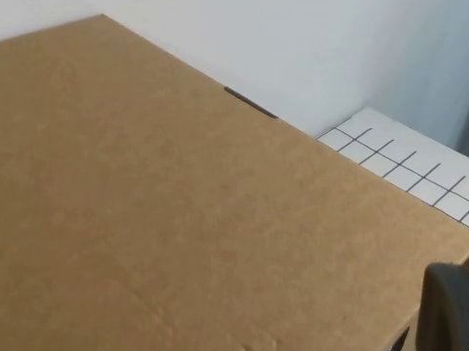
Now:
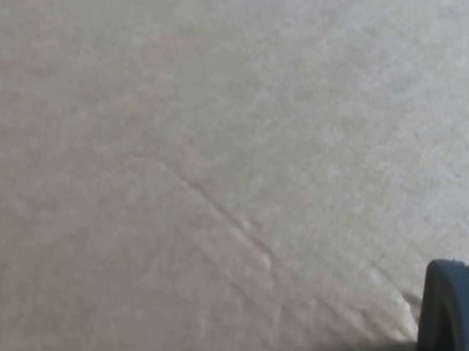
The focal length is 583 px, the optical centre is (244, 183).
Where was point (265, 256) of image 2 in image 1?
[172, 324]
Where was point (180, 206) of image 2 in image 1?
[129, 301]
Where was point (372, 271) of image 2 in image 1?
[228, 330]
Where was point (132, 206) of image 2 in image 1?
[103, 302]
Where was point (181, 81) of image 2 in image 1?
[133, 232]
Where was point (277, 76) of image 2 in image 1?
[188, 226]
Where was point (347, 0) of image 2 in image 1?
[235, 178]
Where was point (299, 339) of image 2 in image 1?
out of view
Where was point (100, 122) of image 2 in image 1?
[87, 258]
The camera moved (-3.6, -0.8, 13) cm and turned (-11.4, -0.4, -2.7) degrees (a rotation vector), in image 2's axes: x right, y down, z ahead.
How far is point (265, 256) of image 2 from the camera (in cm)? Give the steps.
Same point in image 1: (172, 324)
Lens distortion: small
Corrected for the turn = (172, 324) rotated by (11.4, 0.4, 2.7) degrees = (174, 202)
Parallax in x = 174 − 265 = -91 px
Pixels from centre = 174 − 244 = -70 px
Depth = (focal length × move right − pixels from centre × move ahead) ÷ parallax = (583 × (-3.6) − (-70) × 13) ÷ (-91) = (-2098.8 − (-910)) ÷ (-91) = -1188.8 ÷ (-91) = 13.1 cm
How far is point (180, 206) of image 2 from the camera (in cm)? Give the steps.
Same point in image 1: (129, 301)
Lens distortion: small
Corrected for the turn = (129, 301) rotated by (11.4, 0.4, 2.7) degrees = (133, 178)
Parallax in x = 133 − 180 = -47 px
Pixels from centre = 133 − 244 = -111 px
Depth = (focal length × move right − pixels from centre × move ahead) ÷ parallax = (583 × (-3.6) − (-111) × 13) ÷ (-47) = (-2098.8 − (-1443)) ÷ (-47) = -655.8 ÷ (-47) = 14.0 cm
